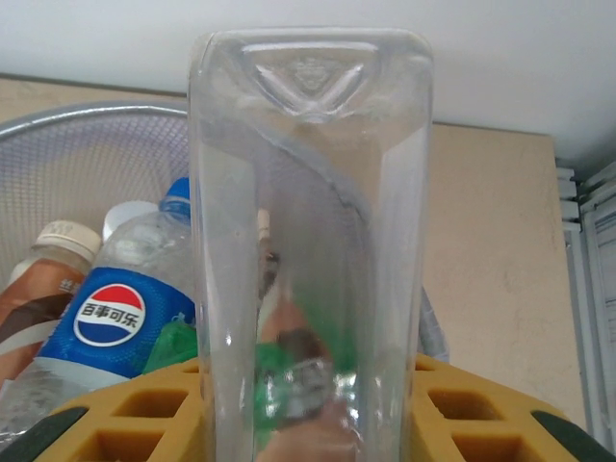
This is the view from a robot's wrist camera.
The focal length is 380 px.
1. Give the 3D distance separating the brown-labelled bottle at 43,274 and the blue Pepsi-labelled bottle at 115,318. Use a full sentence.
The distance from the brown-labelled bottle at 43,274 to the blue Pepsi-labelled bottle at 115,318 is 7 cm.
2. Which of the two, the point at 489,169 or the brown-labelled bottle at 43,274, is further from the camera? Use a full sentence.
Comparing the brown-labelled bottle at 43,274 and the point at 489,169, the more distant object is the point at 489,169.
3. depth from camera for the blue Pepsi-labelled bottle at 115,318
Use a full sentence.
From the viewpoint of this photo, the blue Pepsi-labelled bottle at 115,318 is 15 cm away.
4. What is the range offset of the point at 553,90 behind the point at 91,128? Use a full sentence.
The point at 553,90 is more remote from the camera than the point at 91,128 by 26 cm.
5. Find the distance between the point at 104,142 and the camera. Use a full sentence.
The estimated depth of the point at 104,142 from the camera is 19 cm.
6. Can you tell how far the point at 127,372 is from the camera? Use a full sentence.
Along the camera's viewing axis, the point at 127,372 is 14 cm out.
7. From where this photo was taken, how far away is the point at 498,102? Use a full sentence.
In this image, the depth of the point at 498,102 is roughly 47 cm.
